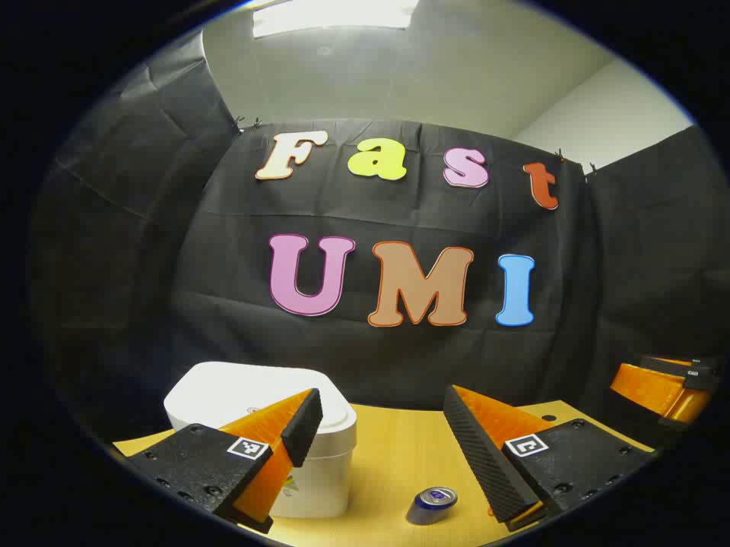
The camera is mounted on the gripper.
Depth ordering question: the wooden table near <391, 455> in front of the spot at <488, 216> relative to the camera?
A) Yes
B) No
Answer: A
Next, the distance between the wooden table near <391, 455> and the spot at <275, 420>.
A) 52.1 centimeters
B) 33.3 centimeters
Answer: A
Nearer to camera: the spot at <494, 426>, or the spot at <293, 197>?
A) the spot at <293, 197>
B) the spot at <494, 426>
Answer: B
